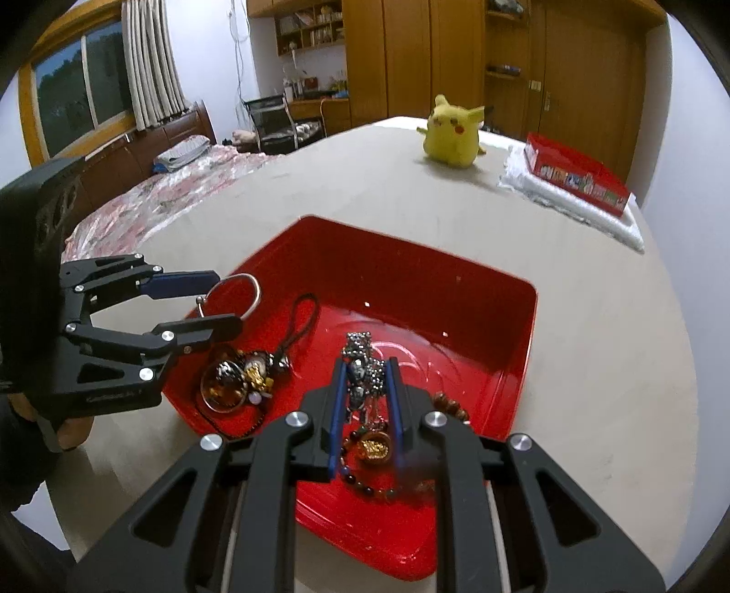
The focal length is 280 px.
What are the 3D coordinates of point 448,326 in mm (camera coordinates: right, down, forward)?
(79, 27, 262)

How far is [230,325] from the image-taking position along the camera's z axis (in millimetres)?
149

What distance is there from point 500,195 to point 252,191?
0.491 metres

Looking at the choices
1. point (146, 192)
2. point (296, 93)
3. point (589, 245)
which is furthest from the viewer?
point (296, 93)

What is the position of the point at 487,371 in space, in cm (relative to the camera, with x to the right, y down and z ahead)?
(10.8, 6.4, 22.8)

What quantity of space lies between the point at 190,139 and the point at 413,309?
8.076ft

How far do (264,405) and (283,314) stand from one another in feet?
0.334

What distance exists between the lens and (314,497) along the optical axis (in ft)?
0.542

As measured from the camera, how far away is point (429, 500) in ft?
0.522

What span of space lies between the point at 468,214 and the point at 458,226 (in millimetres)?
43

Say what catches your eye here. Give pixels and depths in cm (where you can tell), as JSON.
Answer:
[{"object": "yellow Pikachu plush", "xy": [451, 132], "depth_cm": 48.0}, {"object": "red tray", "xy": [456, 291], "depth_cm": 25.3}, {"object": "floral cover", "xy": [151, 204], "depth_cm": 140.9}, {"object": "silver bangle", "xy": [237, 295]}, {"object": "silver chain", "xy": [360, 369]}]

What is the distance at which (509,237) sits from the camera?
0.366 m

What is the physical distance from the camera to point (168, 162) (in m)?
1.544

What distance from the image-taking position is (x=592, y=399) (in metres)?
0.191

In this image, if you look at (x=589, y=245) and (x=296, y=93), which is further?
(x=296, y=93)

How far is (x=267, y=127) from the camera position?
6.820 feet

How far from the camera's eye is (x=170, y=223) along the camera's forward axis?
47.0 centimetres

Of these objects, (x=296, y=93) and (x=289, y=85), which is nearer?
(x=289, y=85)
